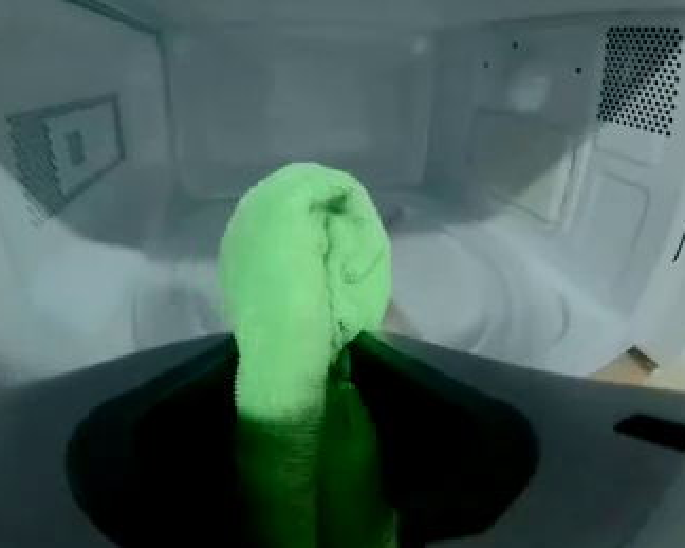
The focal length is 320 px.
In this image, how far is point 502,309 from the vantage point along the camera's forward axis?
0.646ft

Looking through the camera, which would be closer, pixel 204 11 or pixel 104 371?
pixel 104 371

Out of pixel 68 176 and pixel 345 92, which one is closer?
pixel 68 176

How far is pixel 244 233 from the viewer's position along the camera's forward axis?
0.295 feet

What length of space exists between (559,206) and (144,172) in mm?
317

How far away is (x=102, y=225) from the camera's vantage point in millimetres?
166

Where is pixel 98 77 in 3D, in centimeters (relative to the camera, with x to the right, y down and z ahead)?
(-15.1, -11.2, 13.5)

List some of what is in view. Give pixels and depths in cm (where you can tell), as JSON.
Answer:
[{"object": "rolled cloth", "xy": [305, 265], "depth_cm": 8.7}, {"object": "glass turntable plate", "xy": [504, 297]}]

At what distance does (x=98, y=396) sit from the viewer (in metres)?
0.056

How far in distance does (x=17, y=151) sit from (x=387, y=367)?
161 millimetres

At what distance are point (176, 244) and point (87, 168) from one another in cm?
8.6

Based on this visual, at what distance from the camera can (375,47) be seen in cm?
25.6

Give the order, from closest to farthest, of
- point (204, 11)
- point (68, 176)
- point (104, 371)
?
1. point (104, 371)
2. point (68, 176)
3. point (204, 11)

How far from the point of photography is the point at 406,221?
0.921ft

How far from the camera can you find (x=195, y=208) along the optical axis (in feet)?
0.906

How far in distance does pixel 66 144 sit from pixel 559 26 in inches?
12.17

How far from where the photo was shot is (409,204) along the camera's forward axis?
0.311 m

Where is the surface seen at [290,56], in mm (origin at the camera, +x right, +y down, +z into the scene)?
(-44, -197, 241)
